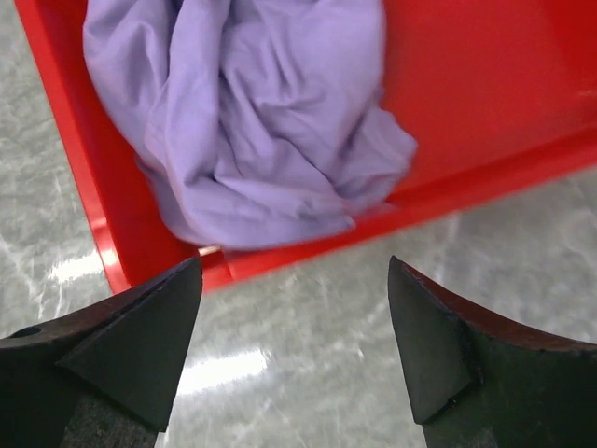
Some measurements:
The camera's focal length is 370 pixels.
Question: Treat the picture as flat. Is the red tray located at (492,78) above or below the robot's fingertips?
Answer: above

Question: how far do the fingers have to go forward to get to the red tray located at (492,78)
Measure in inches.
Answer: 7.8

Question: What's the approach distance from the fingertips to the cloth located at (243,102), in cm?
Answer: 13.7

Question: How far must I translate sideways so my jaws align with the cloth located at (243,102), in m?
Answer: left 0.037

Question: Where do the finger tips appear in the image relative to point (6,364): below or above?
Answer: above

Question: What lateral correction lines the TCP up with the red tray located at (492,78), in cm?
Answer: right 15.5

